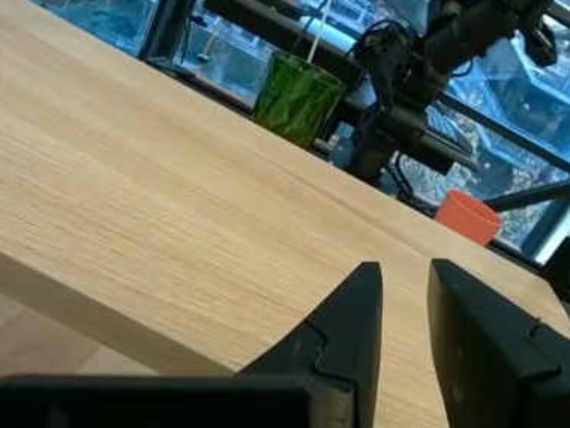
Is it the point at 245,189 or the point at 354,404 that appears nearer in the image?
the point at 354,404

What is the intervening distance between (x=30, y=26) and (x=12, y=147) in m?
0.138

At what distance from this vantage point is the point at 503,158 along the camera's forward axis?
3.296 m

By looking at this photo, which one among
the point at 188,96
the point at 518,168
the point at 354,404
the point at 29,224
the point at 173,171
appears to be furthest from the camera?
the point at 518,168

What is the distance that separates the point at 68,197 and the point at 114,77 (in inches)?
5.02

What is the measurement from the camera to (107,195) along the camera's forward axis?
0.166 metres

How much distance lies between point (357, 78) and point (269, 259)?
974 millimetres

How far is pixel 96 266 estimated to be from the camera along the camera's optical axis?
13.7 cm

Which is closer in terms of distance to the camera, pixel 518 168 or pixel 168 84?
pixel 168 84

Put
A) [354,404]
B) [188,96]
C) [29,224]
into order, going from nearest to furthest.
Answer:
[354,404], [29,224], [188,96]

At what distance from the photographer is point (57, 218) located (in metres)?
0.146

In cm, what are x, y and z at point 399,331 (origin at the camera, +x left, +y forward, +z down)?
(-4.1, 17.1, 4.2)

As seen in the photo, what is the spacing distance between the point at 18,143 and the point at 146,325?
8.6 centimetres

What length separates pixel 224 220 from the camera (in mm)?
186

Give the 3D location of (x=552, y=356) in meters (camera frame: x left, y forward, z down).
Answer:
(-0.034, 0.059, 0.018)

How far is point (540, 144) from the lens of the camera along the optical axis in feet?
10.473

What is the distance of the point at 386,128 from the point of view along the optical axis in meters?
0.724

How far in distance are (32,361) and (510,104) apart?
343.4 cm

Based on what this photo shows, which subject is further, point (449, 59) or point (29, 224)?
point (449, 59)

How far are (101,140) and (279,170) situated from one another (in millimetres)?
88

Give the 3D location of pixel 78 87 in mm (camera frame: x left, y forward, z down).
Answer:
(92, 232, -57)

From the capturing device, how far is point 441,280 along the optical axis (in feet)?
0.287

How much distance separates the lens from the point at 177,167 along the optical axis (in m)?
0.207
